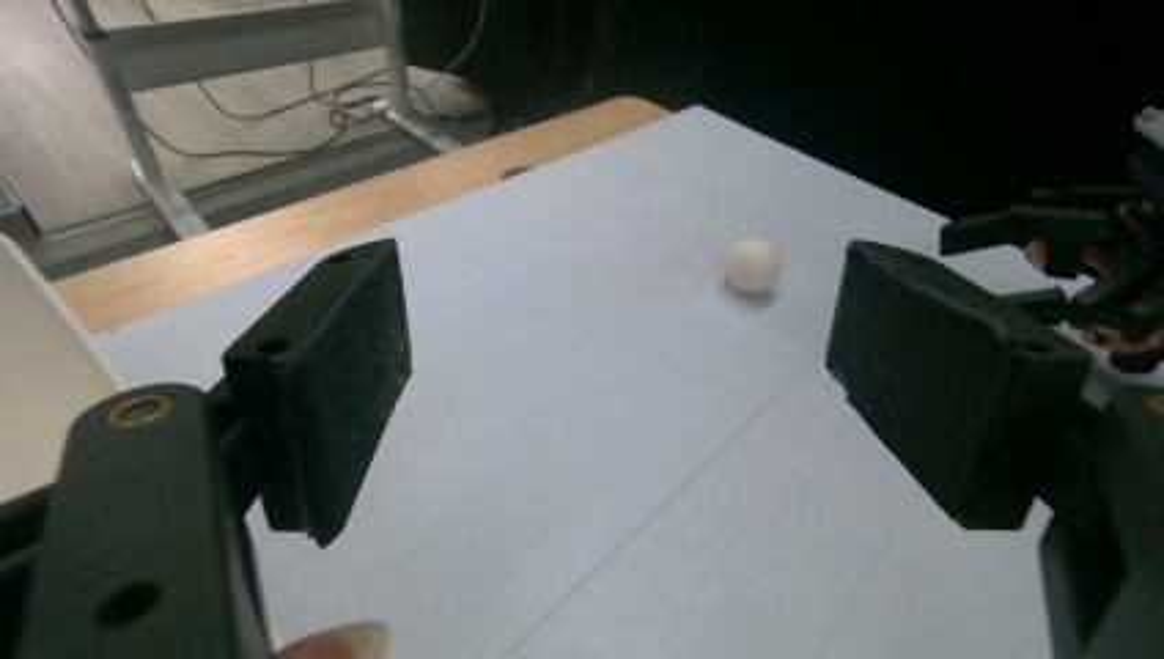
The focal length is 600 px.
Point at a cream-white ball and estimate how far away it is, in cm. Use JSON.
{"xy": [753, 259], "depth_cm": 41.6}
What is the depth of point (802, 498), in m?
0.314
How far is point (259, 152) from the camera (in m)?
1.821
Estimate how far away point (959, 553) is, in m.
0.299
